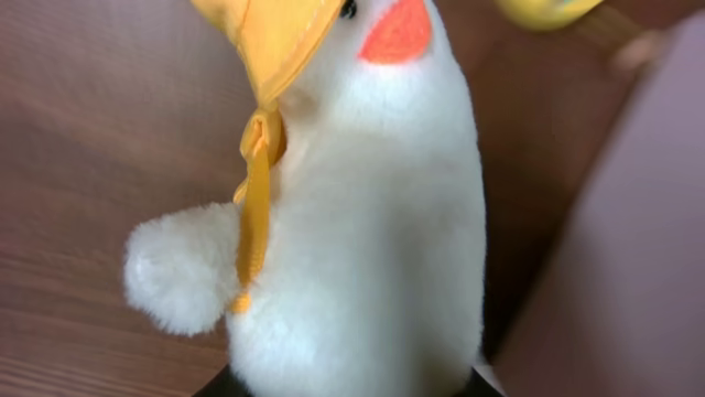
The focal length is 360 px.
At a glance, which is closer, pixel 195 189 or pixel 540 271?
pixel 195 189

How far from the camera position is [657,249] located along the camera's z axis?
0.127 m

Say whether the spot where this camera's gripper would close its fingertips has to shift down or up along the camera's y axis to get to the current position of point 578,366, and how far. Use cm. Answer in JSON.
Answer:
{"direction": "down", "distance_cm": 3.4}

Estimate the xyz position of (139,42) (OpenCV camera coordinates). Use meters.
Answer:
(-0.086, -0.062, 0.141)

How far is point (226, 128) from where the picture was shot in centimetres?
15.4

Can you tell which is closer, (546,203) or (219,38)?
(219,38)

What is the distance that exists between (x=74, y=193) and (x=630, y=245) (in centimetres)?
23.3

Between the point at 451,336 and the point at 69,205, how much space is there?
17.5cm

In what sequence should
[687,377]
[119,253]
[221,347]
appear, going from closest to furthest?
[687,377] < [119,253] < [221,347]

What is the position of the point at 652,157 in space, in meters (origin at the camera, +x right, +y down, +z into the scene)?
(0.118, -0.017, 0.140)

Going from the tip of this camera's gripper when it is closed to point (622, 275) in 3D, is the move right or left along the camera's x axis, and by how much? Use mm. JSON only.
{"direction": "right", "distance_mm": 105}

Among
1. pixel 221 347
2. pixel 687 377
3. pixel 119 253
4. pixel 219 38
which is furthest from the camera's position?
pixel 221 347

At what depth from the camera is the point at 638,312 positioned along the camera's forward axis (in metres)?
0.127

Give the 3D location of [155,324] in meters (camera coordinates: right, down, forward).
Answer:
(-0.101, 0.064, 0.181)

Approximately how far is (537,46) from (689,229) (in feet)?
0.295

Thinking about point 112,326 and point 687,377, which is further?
point 112,326

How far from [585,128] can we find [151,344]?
24.1 cm

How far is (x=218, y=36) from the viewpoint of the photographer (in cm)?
14.3

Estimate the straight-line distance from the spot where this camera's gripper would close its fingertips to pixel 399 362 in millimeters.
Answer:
39

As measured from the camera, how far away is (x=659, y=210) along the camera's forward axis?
13.0 cm

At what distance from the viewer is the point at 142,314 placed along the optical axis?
178 millimetres

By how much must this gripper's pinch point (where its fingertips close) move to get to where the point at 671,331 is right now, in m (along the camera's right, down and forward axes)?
(0.104, 0.009, 0.020)

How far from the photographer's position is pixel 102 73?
0.143 metres

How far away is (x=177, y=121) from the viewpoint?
15.2cm

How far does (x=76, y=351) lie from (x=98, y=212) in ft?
0.262

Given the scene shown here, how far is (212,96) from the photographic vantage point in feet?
0.491

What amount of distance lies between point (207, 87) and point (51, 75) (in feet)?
0.201
